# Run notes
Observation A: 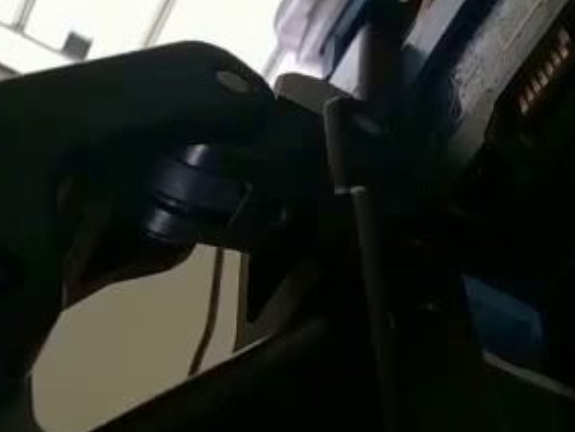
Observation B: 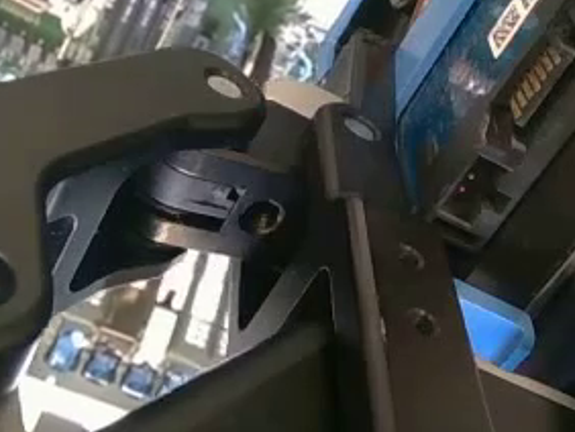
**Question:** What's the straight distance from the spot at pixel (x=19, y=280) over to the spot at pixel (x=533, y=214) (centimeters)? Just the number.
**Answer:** 6.9

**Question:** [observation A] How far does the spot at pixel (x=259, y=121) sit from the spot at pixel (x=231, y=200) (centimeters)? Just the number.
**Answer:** 1.2

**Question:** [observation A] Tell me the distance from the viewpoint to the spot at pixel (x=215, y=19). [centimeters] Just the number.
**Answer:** 27.2

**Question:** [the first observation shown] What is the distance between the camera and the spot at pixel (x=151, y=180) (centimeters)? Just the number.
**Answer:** 10.3

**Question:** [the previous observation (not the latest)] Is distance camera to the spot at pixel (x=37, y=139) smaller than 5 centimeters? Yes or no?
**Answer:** No.

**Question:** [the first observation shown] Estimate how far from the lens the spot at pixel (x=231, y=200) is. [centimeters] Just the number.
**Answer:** 10.6

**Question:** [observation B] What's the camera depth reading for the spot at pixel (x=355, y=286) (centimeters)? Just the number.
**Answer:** 8.6

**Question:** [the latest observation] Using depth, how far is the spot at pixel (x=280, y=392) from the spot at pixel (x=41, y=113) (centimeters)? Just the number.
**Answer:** 4.0

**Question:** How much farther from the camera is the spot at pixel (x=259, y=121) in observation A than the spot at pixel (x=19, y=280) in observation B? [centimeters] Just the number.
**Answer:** 3.6

